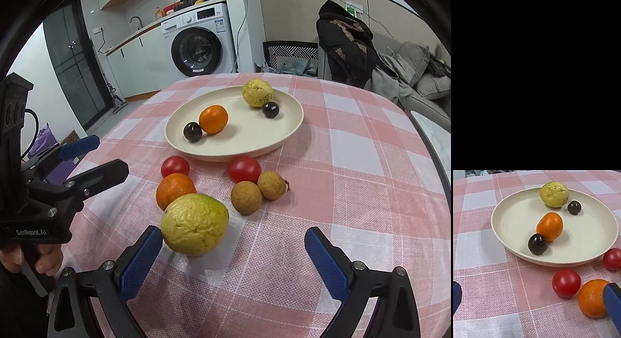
(1) Is the orange seen at (592,301) set back farther from the camera than the point at (514,235)? (Y/N)
Solution: N
(2) Distance of the point at (467,309) from camera < 10 cm? (Y/N)
Solution: N
(3) Looking at this photo, is the point at (480,232) or the point at (606,321) farther from where the picture was taken?
Solution: the point at (480,232)
